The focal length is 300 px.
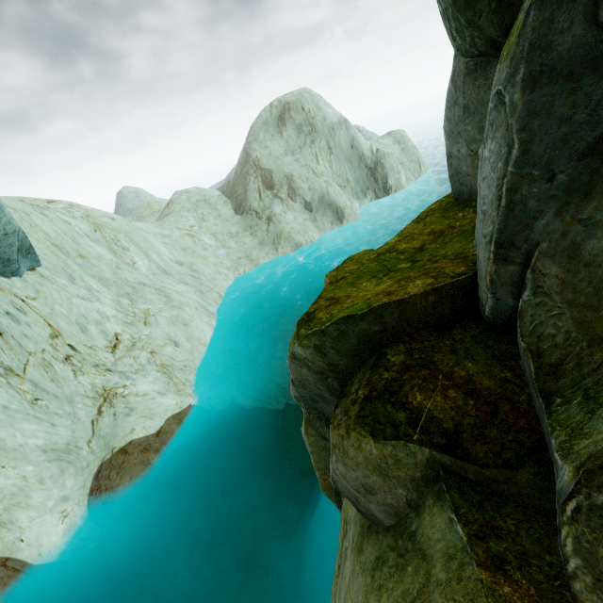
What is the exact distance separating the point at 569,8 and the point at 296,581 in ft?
44.1

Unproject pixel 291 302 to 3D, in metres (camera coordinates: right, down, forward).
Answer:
(-0.89, 0.13, 27.09)

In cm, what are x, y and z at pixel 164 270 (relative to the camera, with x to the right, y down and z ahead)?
(-951, -212, 2092)

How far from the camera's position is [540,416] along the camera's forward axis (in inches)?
120

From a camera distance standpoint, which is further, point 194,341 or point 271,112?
point 271,112

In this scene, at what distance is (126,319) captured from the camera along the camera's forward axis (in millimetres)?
15688

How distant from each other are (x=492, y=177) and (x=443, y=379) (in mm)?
2468

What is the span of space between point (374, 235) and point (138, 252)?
2356 centimetres

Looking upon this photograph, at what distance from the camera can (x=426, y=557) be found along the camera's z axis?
3004 millimetres

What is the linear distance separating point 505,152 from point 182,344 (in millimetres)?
16718

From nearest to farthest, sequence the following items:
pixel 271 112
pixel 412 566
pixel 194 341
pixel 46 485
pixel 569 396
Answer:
pixel 569 396, pixel 412 566, pixel 46 485, pixel 194 341, pixel 271 112

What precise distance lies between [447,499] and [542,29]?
168 inches

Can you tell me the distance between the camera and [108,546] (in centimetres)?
1024

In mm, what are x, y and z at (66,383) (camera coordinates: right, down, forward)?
(-9636, 3380, 12359)

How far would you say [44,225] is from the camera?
1464 cm

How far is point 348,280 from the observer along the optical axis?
656 centimetres

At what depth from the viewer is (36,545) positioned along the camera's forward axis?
32.3 feet

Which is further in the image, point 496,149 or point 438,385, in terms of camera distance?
point 438,385

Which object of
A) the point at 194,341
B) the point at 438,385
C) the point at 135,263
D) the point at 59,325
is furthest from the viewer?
the point at 135,263

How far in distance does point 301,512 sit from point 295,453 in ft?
11.9

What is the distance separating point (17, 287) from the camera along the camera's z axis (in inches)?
482

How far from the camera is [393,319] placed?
471 centimetres

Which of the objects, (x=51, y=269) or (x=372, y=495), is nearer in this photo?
(x=372, y=495)
